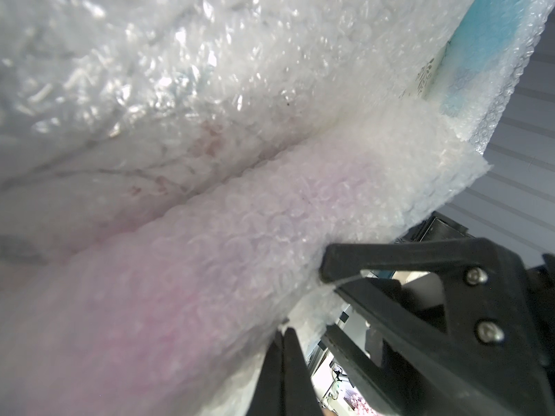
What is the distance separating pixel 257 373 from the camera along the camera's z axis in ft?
0.294

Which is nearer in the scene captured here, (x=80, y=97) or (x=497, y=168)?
(x=80, y=97)

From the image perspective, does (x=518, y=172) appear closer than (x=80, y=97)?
No

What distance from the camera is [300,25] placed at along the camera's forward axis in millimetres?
99

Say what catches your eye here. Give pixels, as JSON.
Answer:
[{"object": "breakable bottle", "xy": [172, 306]}]

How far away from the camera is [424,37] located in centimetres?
20.3

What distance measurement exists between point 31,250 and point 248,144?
82 millimetres

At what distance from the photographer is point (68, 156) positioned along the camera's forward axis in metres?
0.066

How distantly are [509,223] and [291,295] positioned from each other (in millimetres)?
755

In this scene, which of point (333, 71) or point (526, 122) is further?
point (526, 122)

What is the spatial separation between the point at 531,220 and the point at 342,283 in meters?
0.736

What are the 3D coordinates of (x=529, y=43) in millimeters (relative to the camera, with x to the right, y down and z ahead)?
(253, -155, 229)

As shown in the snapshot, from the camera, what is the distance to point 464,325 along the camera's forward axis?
0.081m

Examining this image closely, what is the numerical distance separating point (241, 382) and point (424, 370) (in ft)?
0.209

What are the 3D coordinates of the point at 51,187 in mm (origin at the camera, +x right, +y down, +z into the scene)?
(-63, -5, 66)

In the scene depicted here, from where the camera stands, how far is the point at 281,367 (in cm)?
7.3

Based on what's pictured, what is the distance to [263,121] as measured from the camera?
0.111 meters

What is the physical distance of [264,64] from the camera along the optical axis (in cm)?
9.6
